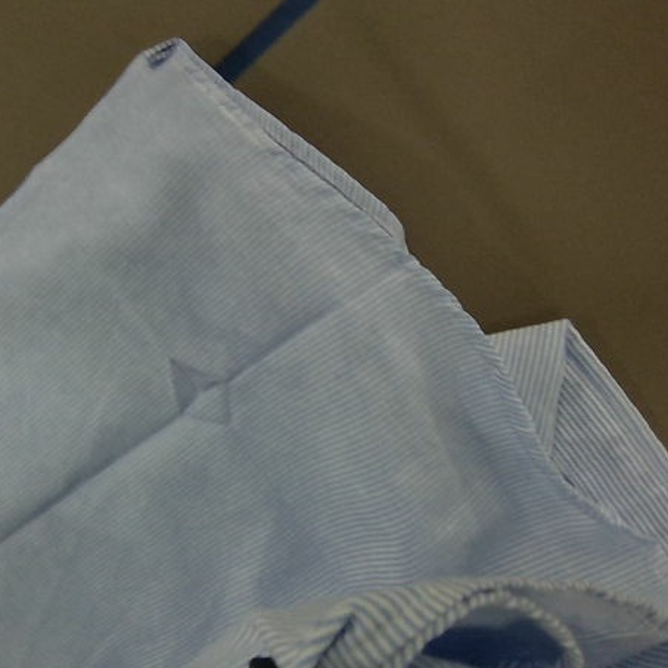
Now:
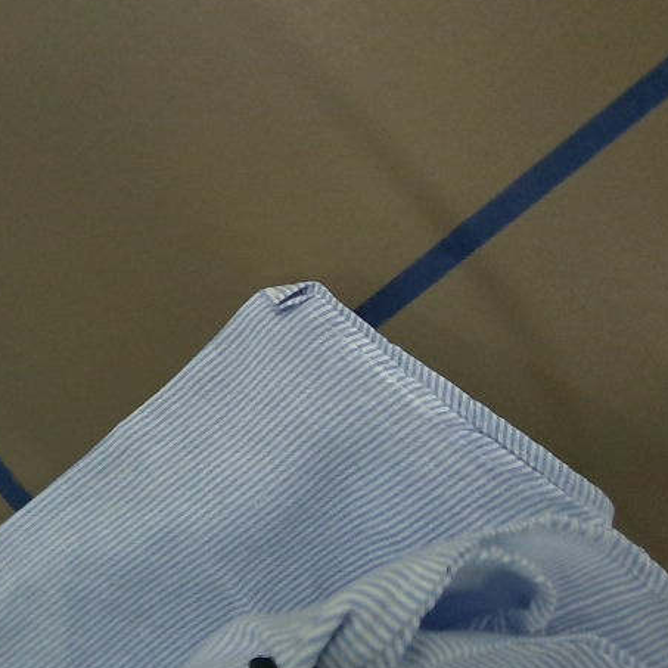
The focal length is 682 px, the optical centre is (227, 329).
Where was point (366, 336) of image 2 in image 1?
[214, 82]
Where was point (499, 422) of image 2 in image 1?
[309, 149]
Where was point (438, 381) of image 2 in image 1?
[266, 116]
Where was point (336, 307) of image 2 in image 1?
[193, 58]
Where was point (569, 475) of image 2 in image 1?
[360, 191]
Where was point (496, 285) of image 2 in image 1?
[320, 41]
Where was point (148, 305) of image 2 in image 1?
[56, 68]
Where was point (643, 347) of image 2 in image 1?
[434, 91]
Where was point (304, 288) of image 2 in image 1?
[171, 45]
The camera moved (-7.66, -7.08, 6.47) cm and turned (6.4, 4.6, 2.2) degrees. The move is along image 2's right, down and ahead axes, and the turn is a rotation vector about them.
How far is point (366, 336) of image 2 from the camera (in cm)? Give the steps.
Same point in image 1: (214, 82)
Lens distortion: small
Without the rotation = (214, 82) rotated by (-6.4, -4.6, -2.2) degrees = (153, 166)
Parallax in x = 153 − 366 = -213 px
Pixels from centre = 153 − 227 = -74 px
Depth = (focal length × move right − pixels from centre × move ahead) / parallax = (682 × (-7.66) − (-74) × 6.47) / (-213) = (-5224.12 − (-478.78)) / (-213) = -4745.34 / (-213) = 22.3 cm
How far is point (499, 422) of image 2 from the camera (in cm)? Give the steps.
Same point in image 1: (309, 149)
Lens distortion: small
Without the rotation = (309, 149) rotated by (-6.4, -4.6, -2.2) degrees = (247, 227)
Parallax in x = 247 − 499 = -252 px
Pixels from centre = 247 − 227 = 20 px
Depth = (focal length × move right − pixels from centre × move ahead) / parallax = (682 × (-7.66) − 20 × 6.47) / (-252) = (-5224.12 − 129.4) / (-252) = -5353.52 / (-252) = 21.2 cm
